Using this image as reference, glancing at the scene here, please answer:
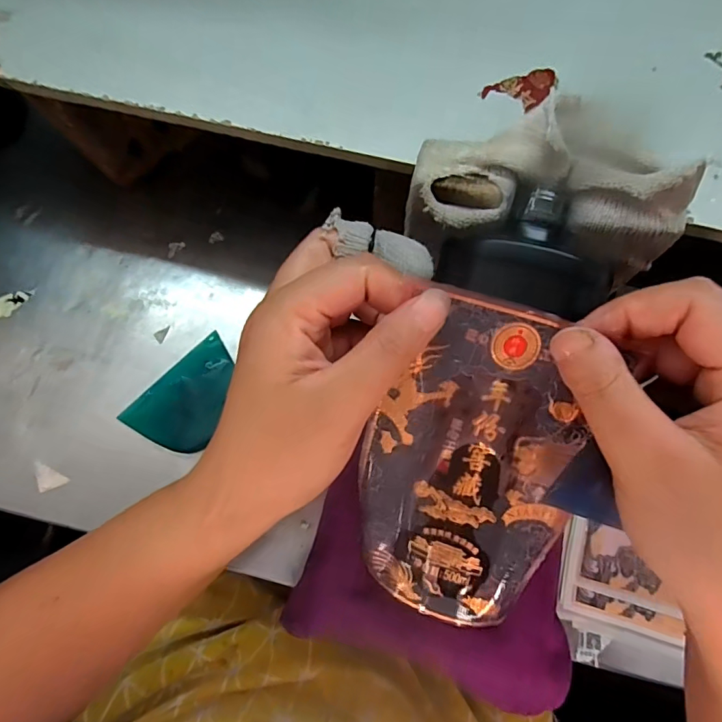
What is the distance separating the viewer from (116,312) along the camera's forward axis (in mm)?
356

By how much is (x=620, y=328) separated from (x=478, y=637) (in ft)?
0.601

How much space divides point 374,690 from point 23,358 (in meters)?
0.344

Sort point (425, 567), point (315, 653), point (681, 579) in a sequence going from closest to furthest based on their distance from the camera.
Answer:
point (681, 579)
point (425, 567)
point (315, 653)

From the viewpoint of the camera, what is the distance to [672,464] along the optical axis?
16.1 centimetres

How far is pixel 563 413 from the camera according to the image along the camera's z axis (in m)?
0.199

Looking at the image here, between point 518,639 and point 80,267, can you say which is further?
point 80,267

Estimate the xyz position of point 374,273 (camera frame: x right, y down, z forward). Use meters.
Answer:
(0.005, -0.035, 0.192)

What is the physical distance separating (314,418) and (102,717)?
32.4 cm

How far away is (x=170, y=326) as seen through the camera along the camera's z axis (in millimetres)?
351

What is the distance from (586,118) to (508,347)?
0.387ft

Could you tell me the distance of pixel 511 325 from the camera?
7.61 inches

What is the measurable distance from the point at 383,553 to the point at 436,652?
0.279ft

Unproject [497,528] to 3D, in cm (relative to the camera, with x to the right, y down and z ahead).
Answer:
(5.9, 7.3, 20.7)

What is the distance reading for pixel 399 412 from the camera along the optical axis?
0.689ft

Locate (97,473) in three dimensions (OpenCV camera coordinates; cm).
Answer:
(-17.8, 7.6, 32.3)

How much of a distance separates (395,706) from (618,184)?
13.86 inches

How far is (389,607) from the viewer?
26.5 cm

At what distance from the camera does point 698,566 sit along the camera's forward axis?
0.163m

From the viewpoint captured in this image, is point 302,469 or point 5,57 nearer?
point 302,469

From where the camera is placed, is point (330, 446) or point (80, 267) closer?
point (330, 446)

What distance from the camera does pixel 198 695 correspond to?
33.8 centimetres

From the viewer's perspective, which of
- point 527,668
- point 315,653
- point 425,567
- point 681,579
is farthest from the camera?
point 315,653
